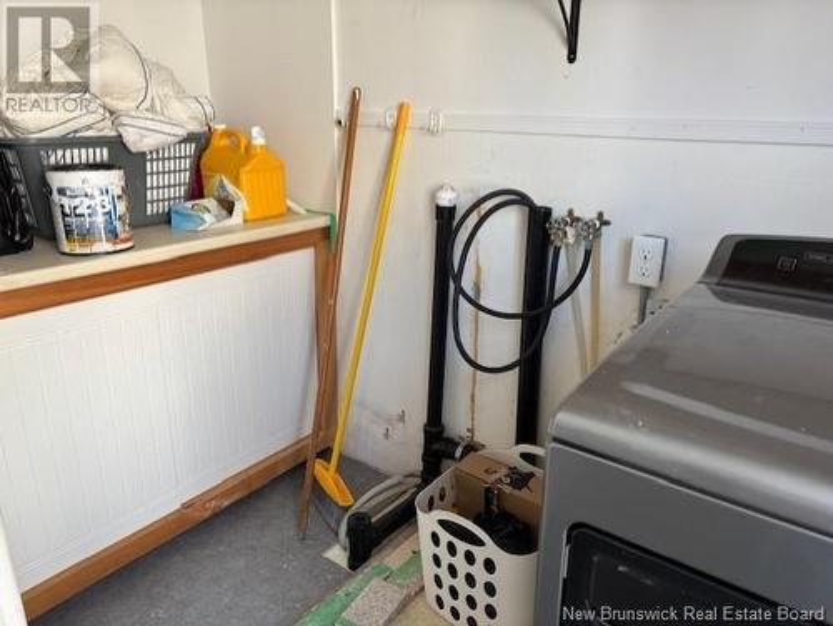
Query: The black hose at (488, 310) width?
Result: Close to 0.4 m.
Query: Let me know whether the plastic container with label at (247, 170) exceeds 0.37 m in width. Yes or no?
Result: no
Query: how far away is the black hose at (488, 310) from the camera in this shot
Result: The black hose at (488, 310) sits about 2.1 m away.
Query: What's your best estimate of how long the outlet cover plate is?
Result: Best guess, 0.1 m.
